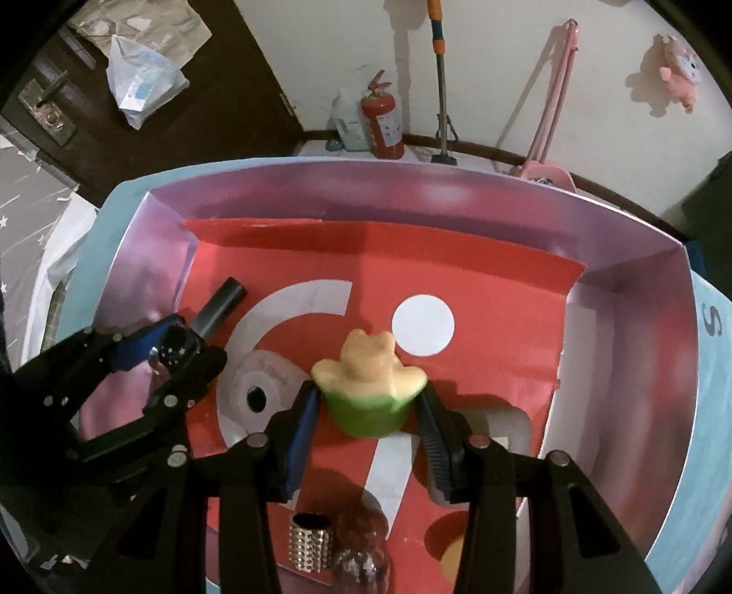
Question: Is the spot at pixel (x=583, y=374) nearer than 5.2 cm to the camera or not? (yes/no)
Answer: No.

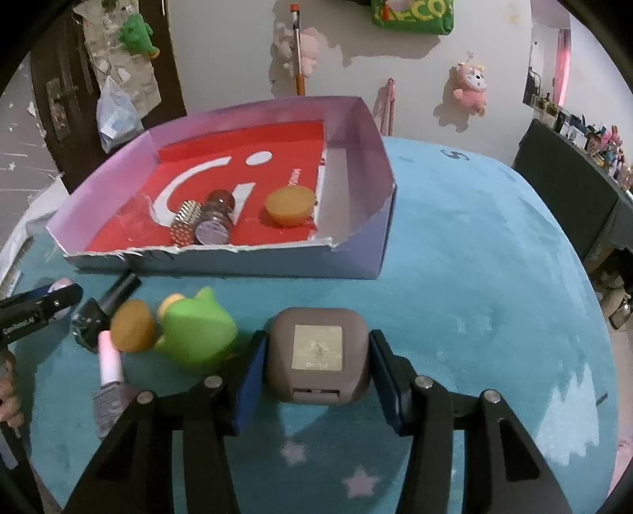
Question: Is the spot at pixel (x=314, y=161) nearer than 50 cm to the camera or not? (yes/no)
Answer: Yes.

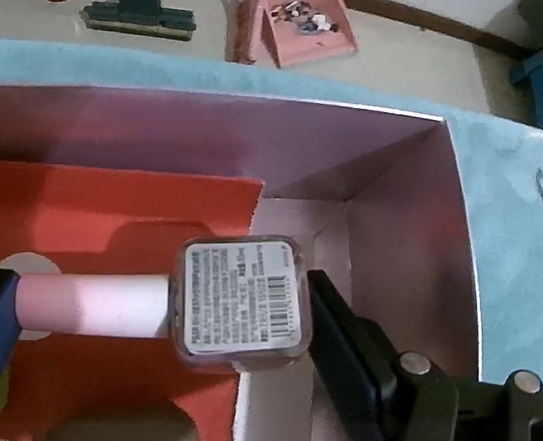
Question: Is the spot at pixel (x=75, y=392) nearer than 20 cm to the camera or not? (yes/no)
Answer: Yes.

